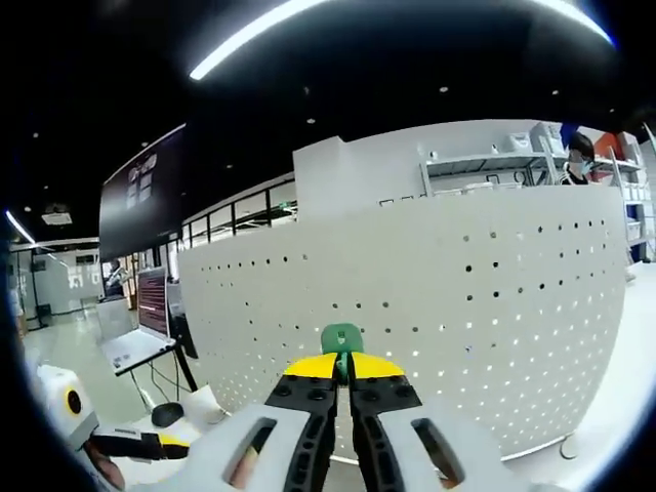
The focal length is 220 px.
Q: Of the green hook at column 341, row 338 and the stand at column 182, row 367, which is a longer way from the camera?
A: stand
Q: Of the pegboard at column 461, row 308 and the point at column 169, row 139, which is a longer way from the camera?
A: point at column 169, row 139
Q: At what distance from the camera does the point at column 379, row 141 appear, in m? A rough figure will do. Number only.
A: 2.51
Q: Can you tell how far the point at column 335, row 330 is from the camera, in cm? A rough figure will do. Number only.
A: 13
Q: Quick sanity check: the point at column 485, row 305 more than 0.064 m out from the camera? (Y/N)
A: Y
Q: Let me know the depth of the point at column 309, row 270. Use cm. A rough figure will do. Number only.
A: 22
